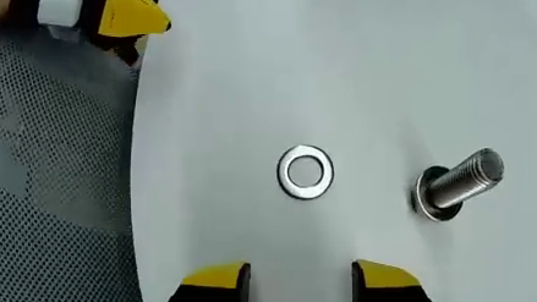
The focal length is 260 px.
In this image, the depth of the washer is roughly 16 centimeters.
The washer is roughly 4 centimeters across.
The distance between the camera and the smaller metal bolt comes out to 13 centimeters.
